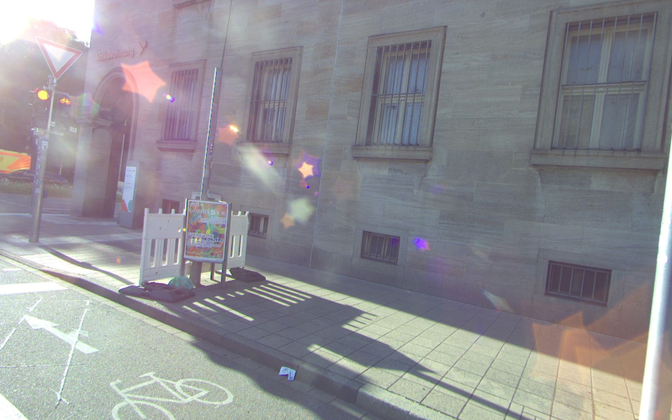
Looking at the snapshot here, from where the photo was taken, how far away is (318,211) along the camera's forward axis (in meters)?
8.38

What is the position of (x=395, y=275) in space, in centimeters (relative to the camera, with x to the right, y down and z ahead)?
(113, 120, 731)

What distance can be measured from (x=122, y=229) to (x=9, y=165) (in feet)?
91.7

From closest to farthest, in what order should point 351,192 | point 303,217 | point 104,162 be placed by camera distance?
point 351,192 < point 303,217 < point 104,162

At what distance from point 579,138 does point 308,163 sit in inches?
203

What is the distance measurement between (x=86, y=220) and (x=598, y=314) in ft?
46.7

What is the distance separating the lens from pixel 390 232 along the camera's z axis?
7.45 meters

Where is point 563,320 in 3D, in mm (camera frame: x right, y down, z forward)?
(3463, 1615, 5779)

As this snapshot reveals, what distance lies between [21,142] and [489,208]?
50.3m

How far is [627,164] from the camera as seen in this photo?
5.43m

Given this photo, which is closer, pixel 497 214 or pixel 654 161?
pixel 654 161

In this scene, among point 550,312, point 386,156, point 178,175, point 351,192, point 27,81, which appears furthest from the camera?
point 27,81

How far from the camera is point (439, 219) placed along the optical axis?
22.8ft

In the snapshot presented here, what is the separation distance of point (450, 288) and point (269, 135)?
570 centimetres

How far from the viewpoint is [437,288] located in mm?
6831

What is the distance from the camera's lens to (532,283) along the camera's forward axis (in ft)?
19.8

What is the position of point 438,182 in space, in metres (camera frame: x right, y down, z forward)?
(1.87, -0.48, 7.00)

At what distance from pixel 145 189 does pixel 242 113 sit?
4308 millimetres

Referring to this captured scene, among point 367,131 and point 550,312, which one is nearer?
point 550,312

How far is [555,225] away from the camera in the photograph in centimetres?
593

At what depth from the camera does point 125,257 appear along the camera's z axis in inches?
305

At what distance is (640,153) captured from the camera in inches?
210

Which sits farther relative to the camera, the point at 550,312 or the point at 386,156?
the point at 386,156
